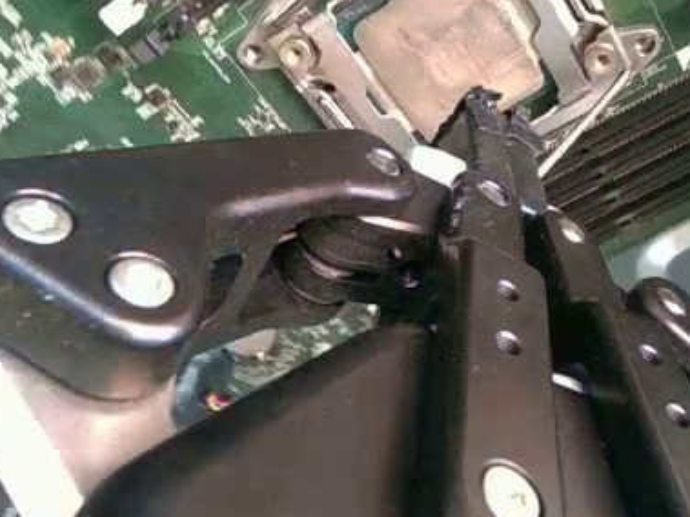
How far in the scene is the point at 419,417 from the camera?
0.248 ft

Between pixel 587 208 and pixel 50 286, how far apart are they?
18.4 centimetres

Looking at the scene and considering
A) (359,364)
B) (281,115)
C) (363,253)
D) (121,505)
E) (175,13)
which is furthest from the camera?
(281,115)

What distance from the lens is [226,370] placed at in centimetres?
27.7

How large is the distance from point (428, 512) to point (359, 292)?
5.2cm

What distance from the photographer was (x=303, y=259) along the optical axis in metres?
0.110

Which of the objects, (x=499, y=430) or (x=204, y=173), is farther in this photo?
(x=204, y=173)

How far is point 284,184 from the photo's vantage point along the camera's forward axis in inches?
3.78

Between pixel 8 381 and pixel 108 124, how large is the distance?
0.164 meters

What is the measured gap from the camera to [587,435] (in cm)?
8.3

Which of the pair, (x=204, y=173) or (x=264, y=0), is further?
(x=264, y=0)

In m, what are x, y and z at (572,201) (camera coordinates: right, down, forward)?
(0.071, -0.018, 0.219)

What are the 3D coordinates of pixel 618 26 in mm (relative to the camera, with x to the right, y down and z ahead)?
(75, -64, 186)

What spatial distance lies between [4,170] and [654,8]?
16.9 centimetres

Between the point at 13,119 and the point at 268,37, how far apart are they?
0.084m

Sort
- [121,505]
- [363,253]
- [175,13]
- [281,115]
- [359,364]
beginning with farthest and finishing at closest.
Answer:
1. [281,115]
2. [175,13]
3. [363,253]
4. [359,364]
5. [121,505]

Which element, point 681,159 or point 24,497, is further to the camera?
point 681,159

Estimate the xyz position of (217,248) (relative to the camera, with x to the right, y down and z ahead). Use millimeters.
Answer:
(-15, -1, 87)

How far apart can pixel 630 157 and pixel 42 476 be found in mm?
186

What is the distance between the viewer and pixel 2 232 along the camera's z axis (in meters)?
0.070

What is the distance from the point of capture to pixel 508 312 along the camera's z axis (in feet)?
0.284

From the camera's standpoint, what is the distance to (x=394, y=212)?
11.3 cm

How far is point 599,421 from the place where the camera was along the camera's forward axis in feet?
0.282
